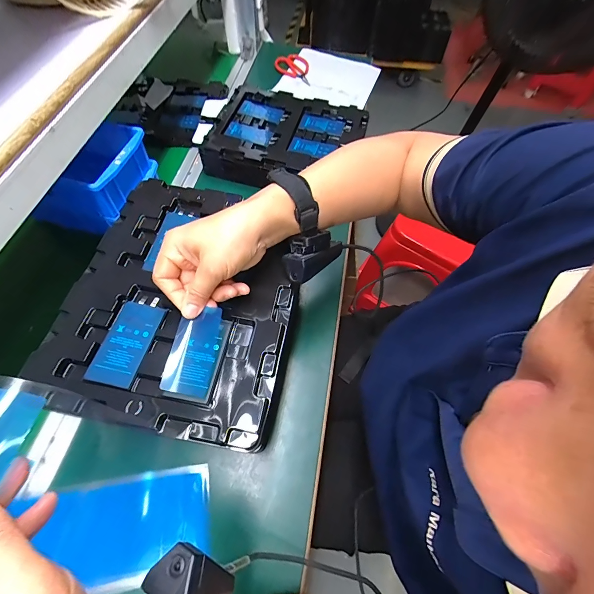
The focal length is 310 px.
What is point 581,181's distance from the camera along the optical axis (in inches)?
7.49

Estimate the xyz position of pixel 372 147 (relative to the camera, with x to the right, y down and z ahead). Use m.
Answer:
(0.085, -0.168, 0.349)

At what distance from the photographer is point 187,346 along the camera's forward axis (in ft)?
0.98

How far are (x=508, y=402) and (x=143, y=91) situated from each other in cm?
86.3

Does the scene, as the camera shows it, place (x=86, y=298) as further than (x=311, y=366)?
No

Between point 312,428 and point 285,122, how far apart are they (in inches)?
21.53

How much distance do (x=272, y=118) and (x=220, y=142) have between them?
12.7 centimetres

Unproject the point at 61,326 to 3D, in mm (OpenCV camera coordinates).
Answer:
(-227, 29, 298)

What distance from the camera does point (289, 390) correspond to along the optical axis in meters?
0.42

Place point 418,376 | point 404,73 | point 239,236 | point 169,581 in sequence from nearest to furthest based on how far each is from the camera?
1. point 169,581
2. point 239,236
3. point 418,376
4. point 404,73

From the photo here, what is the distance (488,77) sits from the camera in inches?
75.79

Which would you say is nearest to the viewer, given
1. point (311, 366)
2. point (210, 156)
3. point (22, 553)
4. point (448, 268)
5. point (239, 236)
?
point (22, 553)

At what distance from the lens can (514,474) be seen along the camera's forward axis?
0.215ft

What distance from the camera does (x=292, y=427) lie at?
0.39m

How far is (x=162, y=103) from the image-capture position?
673 millimetres

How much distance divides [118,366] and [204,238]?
145 millimetres

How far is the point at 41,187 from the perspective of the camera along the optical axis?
31.4 centimetres

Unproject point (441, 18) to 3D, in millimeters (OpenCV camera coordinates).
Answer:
(804, -1548, 1720)

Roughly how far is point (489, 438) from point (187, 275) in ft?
0.93

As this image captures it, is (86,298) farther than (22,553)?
Yes

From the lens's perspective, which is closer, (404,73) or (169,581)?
(169,581)

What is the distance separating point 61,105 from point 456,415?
48.5 centimetres

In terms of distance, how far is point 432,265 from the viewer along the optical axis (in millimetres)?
892
